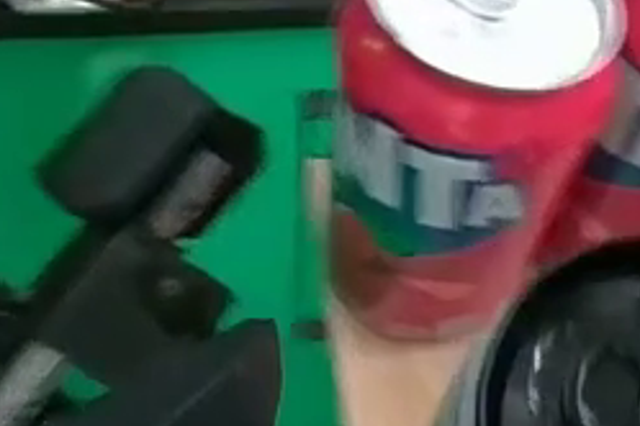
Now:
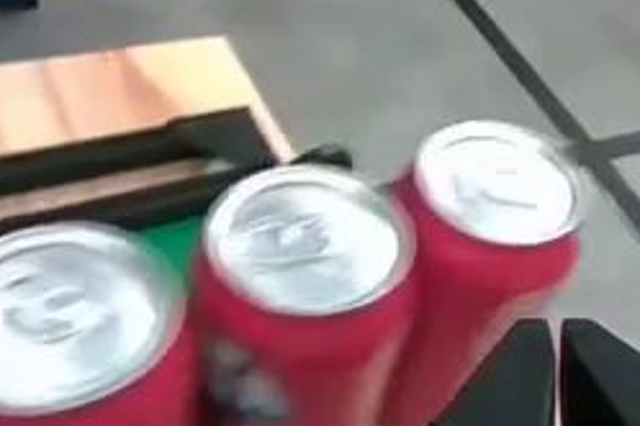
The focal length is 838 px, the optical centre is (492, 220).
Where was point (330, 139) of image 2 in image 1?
hidden
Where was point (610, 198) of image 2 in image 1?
out of view
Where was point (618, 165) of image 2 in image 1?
out of view
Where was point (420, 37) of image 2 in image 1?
out of view
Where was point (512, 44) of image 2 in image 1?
out of view
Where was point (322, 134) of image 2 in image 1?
out of view
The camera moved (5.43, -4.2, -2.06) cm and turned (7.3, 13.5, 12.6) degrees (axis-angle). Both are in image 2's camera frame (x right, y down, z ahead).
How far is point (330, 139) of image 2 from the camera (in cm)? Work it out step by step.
Same point in image 1: hidden, so can't triangulate
Estimated depth ≈ 177.9 cm
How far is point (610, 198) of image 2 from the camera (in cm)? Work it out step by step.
Same point in image 1: out of view, so can't triangulate
Estimated depth ≈ 190.5 cm
